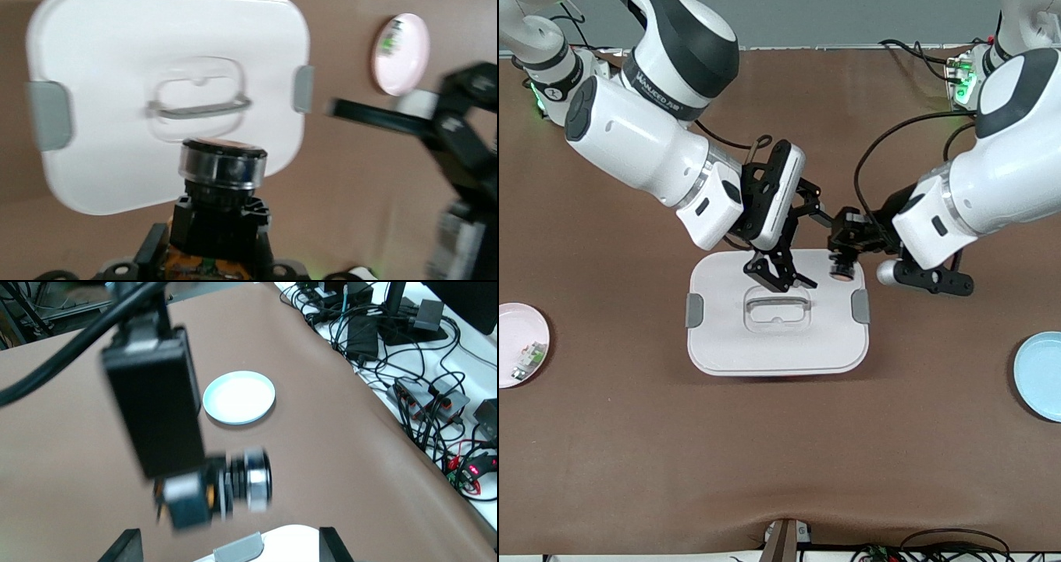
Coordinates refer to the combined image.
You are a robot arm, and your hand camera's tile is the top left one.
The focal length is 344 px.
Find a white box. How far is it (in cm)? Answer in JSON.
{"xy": [165, 68], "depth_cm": 36.4}
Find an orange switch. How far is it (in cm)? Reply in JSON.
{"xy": [218, 176], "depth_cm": 12.6}
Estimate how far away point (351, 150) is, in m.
0.787
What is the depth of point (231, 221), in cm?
12.6
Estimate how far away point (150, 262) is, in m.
0.126
